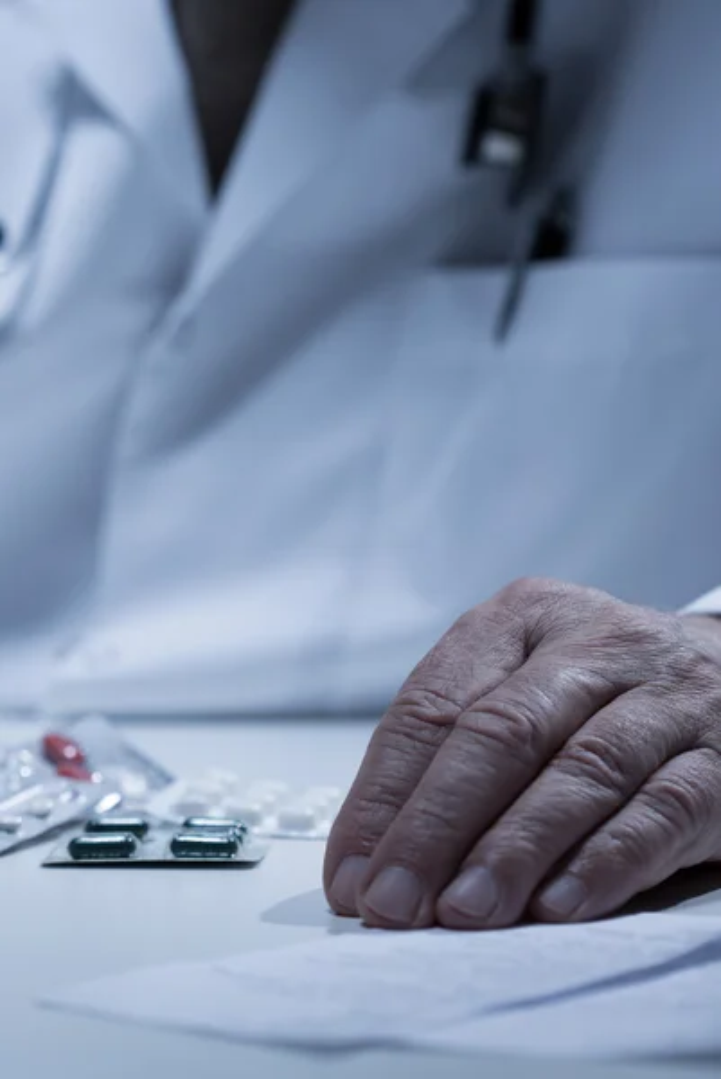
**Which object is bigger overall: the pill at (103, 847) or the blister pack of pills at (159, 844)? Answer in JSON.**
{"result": "blister pack of pills"}

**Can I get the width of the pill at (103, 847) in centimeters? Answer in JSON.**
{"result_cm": 0.6}

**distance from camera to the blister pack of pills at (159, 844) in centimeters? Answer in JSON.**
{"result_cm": 55.5}

